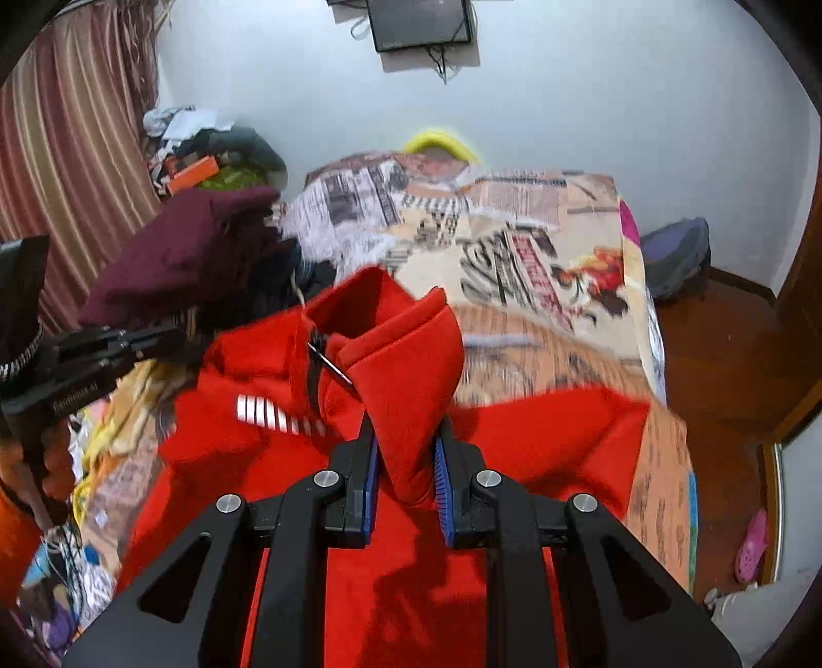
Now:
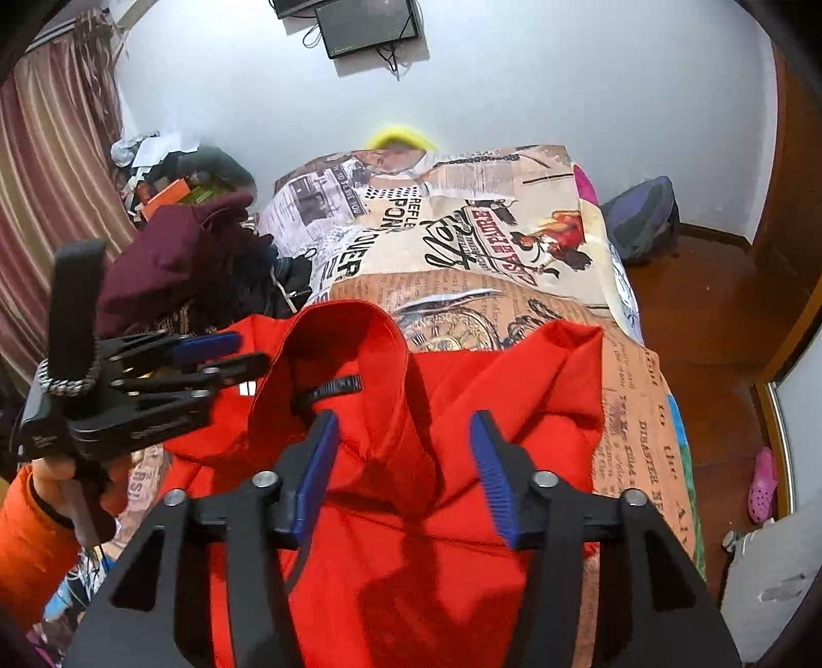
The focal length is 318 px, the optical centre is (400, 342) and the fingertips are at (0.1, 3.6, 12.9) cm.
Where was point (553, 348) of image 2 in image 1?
[591, 415]
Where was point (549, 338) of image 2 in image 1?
[588, 405]
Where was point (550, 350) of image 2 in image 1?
[587, 416]
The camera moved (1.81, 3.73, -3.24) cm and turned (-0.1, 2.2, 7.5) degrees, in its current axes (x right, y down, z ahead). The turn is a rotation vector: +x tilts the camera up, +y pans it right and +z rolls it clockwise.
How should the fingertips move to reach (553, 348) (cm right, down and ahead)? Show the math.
Match in image 1: (591, 415)
Lens distortion: too large to triangulate
Depth by eye ≈ 21.8 cm
Right of the camera ≈ 11.4 cm
Down from the camera ≈ 0.5 cm
From the fingertips = (right, down, depth) − fingertips = (11.4, 0.5, 21.8) − (0.1, 3.6, 12.9) = (11.3, -3.1, 8.9) cm
Would the fingertips close on that exact spot? no
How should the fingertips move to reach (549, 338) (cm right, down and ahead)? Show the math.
Match in image 1: (588, 405)
Lens distortion: too large to triangulate
Depth by eye ≈ 22.4 cm
Right of the camera ≈ 11.4 cm
Down from the camera ≈ -0.3 cm
From the fingertips = (right, down, depth) − fingertips = (11.4, -0.3, 22.4) − (0.1, 3.6, 12.9) = (11.3, -3.9, 9.5) cm
Would the fingertips close on that exact spot? no
